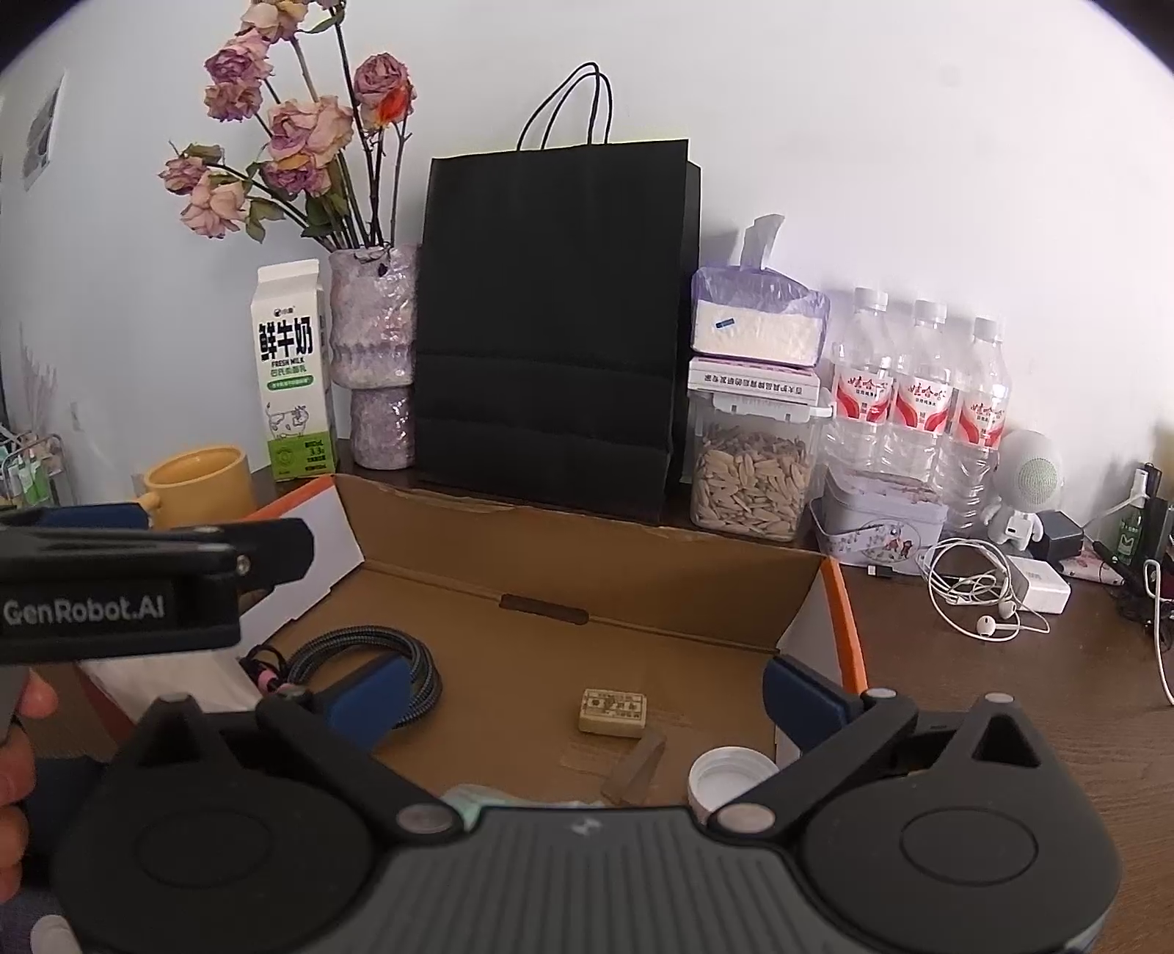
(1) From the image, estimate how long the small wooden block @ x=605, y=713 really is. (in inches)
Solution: approximately 1.2 in
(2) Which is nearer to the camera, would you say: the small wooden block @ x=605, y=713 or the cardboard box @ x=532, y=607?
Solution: the small wooden block
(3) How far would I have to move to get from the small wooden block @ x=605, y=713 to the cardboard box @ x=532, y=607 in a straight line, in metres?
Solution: approximately 0.108 m
